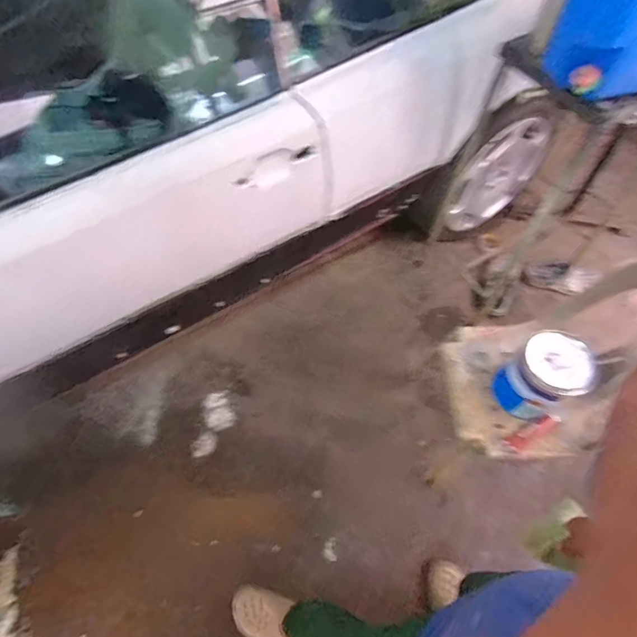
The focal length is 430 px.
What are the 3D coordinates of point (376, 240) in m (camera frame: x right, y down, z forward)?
(0.234, -0.315, 1.726)

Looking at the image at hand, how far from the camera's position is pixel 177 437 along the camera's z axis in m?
1.468

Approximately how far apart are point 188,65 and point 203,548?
1612 millimetres

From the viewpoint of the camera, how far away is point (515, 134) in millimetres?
1551

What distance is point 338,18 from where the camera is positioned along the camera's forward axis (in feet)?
4.637

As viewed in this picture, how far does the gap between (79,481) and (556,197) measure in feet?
6.982

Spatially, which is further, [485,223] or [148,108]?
[485,223]

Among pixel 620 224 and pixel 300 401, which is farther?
pixel 620 224

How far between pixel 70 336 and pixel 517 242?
1725mm

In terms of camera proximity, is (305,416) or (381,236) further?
(381,236)

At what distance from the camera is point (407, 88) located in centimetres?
118.7

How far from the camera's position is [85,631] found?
3.979 feet

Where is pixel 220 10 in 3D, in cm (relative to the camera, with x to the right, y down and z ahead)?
(-33.0, -103.9, 144.4)

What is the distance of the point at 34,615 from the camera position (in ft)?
3.922

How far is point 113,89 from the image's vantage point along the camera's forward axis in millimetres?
1199

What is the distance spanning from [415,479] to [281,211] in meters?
0.916

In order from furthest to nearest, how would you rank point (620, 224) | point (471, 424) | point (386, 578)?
point (620, 224) → point (386, 578) → point (471, 424)

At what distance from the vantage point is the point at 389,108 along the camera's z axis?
4.011 feet

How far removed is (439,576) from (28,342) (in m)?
1.318

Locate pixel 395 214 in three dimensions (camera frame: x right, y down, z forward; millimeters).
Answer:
(278, -377, 1545)

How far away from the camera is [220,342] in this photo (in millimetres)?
1600

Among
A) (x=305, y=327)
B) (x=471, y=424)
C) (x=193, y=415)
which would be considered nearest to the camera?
(x=471, y=424)

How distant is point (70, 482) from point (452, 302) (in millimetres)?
1488
